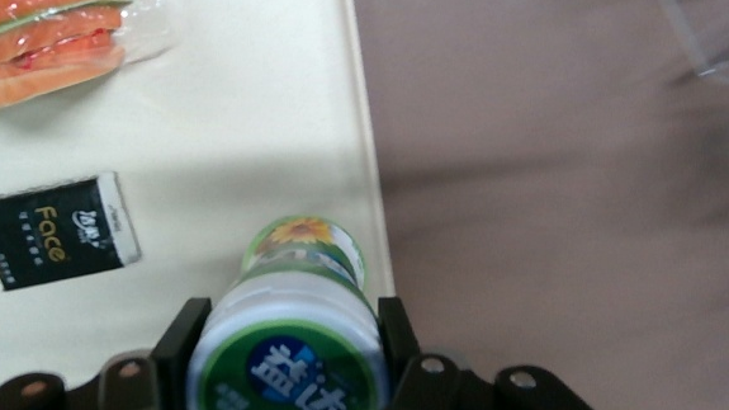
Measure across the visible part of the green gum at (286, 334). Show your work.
Real size ≈ 4.6 cm
Edge pixels: (200, 334), (379, 334)
Size in the image = 379 − 200 = 179 px
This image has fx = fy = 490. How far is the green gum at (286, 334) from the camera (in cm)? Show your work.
Distance from the camera = focal length × real size ÷ size in the image = 490 × 4.6 ÷ 179 = 12.6 cm
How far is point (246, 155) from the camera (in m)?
0.292
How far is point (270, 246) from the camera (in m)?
0.176
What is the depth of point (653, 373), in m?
0.320
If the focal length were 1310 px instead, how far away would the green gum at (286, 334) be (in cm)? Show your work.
Distance from the camera = focal length × real size ÷ size in the image = 1310 × 4.6 ÷ 179 = 33.7 cm
